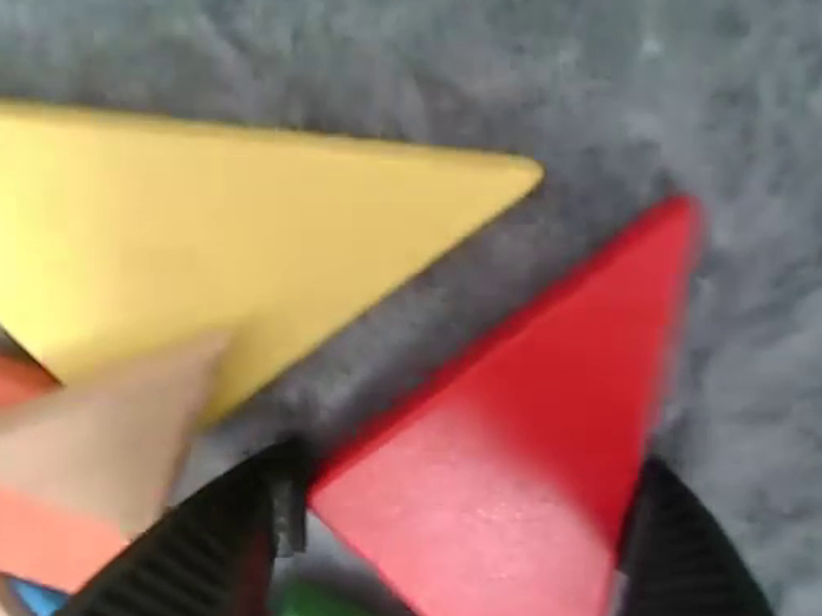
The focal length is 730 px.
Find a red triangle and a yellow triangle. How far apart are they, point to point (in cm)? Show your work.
Red triangle: pixel (515, 466), depth ≈ 10.7 cm
Yellow triangle: pixel (161, 223), depth ≈ 9.6 cm
Gap across the image ≈ 5.9 cm
Depth gap = 10.7 - 9.6 = 1.1 cm
Distance = √(gap across the image² + depth gap²) = √(5.9² + 1.1²) = 6.0 cm
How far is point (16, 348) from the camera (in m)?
0.11
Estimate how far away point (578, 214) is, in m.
0.09
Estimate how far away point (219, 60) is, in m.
0.09
